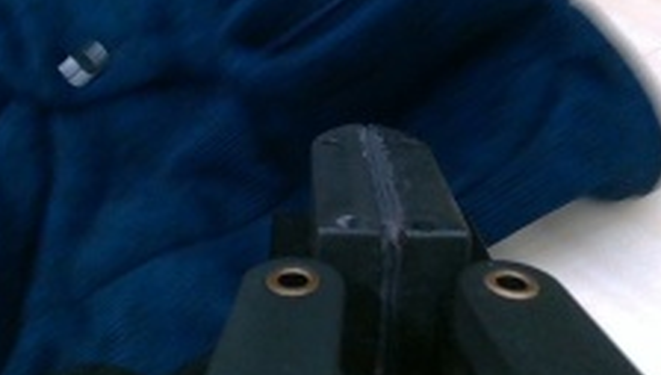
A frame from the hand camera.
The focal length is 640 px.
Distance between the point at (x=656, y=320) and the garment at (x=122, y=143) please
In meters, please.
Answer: ~0.168 meters.
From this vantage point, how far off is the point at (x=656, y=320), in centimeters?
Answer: ~19.3 centimeters.
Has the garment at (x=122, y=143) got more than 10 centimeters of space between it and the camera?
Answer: Yes.
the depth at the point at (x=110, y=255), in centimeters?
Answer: ~18.5 centimeters.
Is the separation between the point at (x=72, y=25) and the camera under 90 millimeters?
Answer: No.
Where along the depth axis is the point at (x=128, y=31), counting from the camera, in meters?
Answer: ~0.208 meters.
